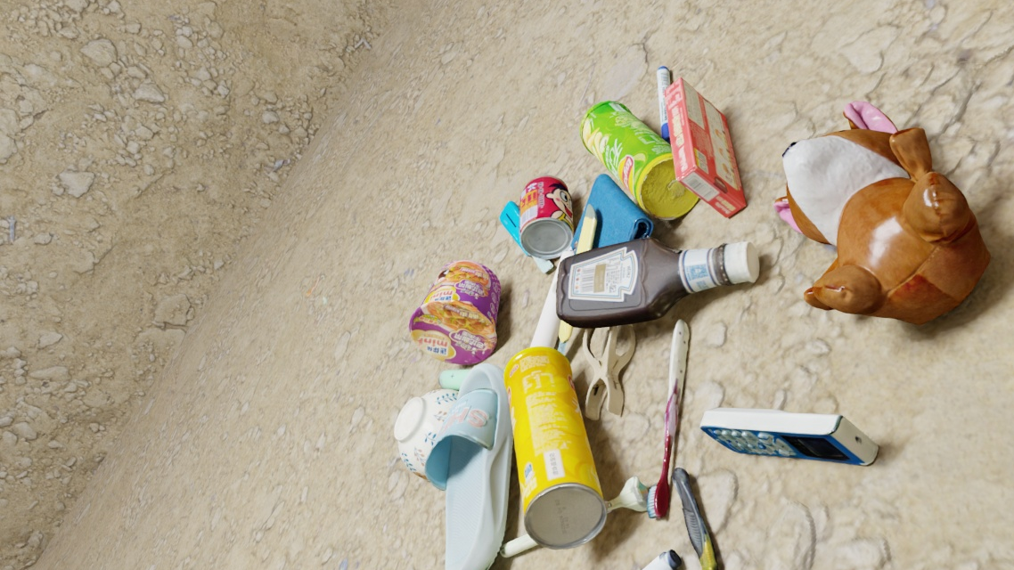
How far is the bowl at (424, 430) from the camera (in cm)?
98.3
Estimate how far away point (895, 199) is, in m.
0.536
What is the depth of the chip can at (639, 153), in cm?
92.3
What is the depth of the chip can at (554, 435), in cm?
75.6
